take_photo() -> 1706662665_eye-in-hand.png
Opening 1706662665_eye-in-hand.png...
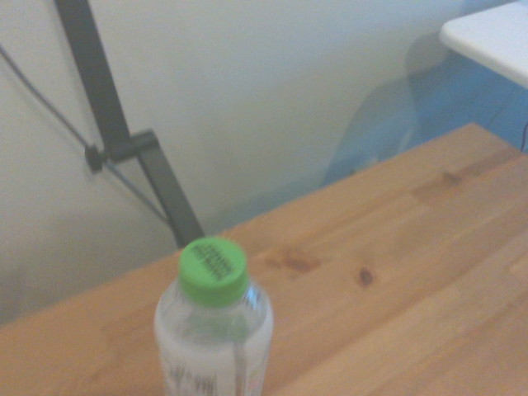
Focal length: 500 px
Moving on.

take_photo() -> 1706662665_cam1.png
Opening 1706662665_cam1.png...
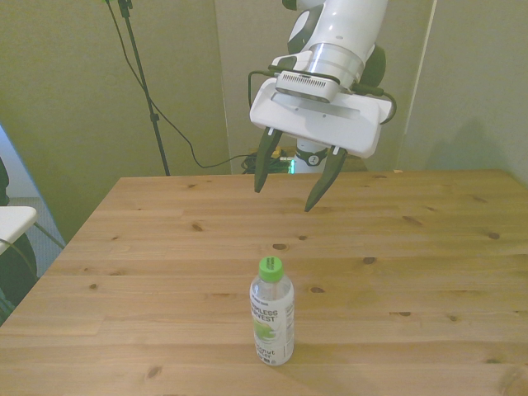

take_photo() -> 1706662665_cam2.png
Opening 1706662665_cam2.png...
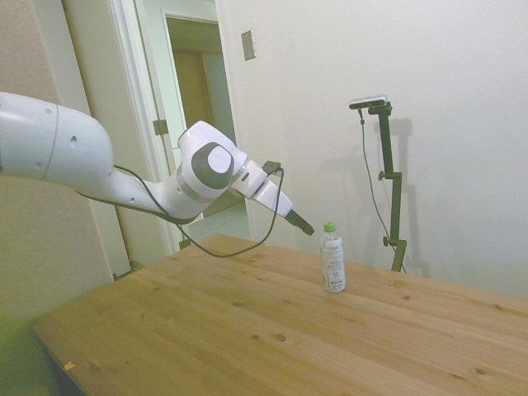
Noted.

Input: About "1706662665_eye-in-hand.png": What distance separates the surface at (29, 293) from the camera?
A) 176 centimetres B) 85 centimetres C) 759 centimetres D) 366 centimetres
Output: B
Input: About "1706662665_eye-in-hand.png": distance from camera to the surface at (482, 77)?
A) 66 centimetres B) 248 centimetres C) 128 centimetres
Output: C
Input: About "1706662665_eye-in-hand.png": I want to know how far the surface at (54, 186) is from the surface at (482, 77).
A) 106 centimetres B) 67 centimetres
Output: A
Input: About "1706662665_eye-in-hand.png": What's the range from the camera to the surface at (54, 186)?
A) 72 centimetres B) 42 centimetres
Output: A
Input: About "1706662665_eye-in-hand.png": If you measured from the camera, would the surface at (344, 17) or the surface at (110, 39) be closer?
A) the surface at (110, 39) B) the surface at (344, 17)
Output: A
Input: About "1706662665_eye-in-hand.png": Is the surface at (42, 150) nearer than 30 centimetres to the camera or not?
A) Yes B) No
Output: B
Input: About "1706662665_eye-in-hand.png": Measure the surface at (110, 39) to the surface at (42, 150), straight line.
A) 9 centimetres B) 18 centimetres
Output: B
